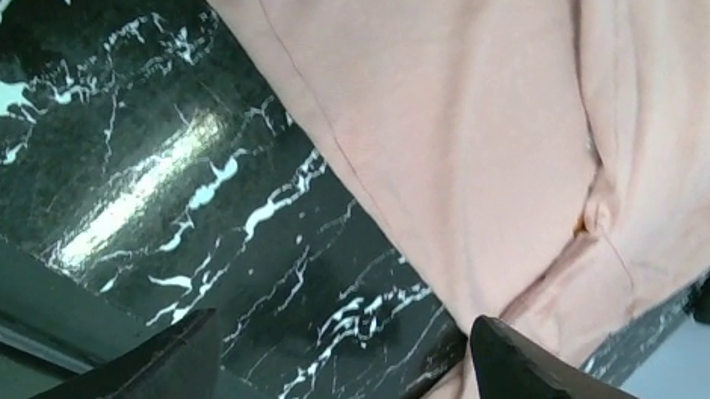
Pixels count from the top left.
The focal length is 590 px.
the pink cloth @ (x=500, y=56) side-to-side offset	Right 7.8 centimetres.
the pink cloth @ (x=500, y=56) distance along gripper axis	19.8 centimetres.
